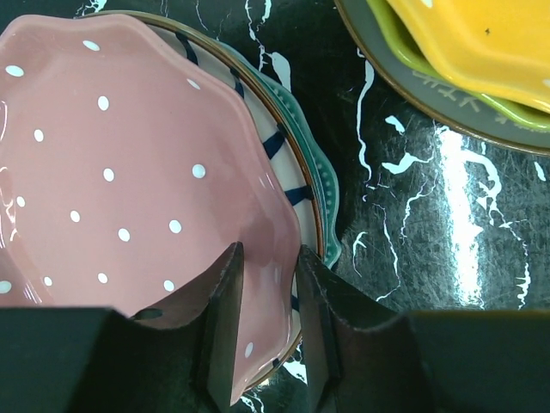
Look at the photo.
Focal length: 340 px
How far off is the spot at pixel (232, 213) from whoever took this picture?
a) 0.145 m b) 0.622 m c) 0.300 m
a
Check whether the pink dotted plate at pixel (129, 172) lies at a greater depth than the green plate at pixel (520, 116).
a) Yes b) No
a
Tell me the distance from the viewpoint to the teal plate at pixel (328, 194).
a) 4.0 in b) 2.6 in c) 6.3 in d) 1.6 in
c
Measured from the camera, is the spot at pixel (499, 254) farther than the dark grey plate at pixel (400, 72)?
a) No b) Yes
b
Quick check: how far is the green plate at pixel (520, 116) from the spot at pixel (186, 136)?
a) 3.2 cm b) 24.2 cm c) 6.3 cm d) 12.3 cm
d
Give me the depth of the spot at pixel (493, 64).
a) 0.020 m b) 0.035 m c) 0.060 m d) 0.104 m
d
